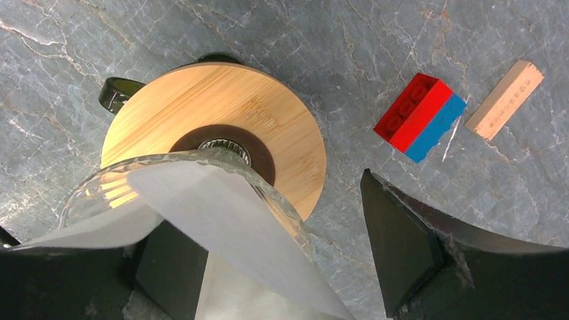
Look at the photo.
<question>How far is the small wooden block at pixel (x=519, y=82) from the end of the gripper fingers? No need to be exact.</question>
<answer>26 cm.</answer>
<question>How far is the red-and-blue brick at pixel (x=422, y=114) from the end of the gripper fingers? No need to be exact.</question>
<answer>16 cm.</answer>
